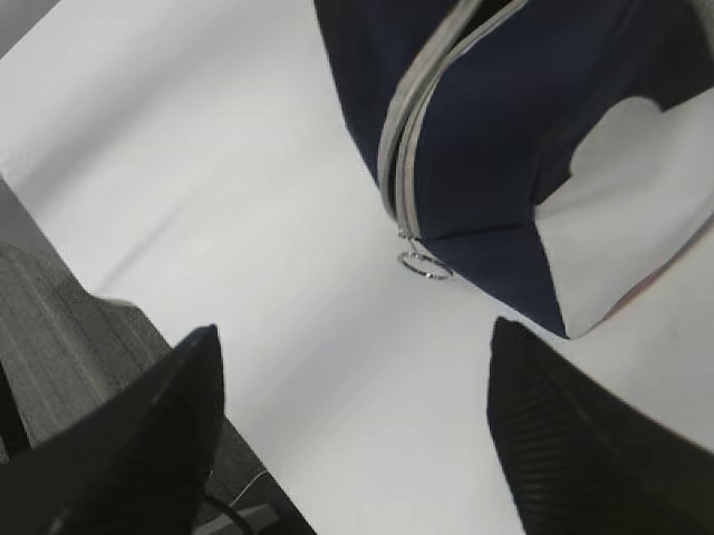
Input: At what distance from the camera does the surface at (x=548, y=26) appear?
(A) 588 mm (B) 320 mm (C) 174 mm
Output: C
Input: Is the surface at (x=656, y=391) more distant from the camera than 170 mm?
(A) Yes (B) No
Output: A
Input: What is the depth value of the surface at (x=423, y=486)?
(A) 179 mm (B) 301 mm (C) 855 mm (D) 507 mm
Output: B
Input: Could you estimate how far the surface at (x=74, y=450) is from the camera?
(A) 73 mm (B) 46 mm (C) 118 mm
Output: A
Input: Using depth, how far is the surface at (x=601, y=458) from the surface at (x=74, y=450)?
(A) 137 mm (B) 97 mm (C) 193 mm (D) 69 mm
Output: D
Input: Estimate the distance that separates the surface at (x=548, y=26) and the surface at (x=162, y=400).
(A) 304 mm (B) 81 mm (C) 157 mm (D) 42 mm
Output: C
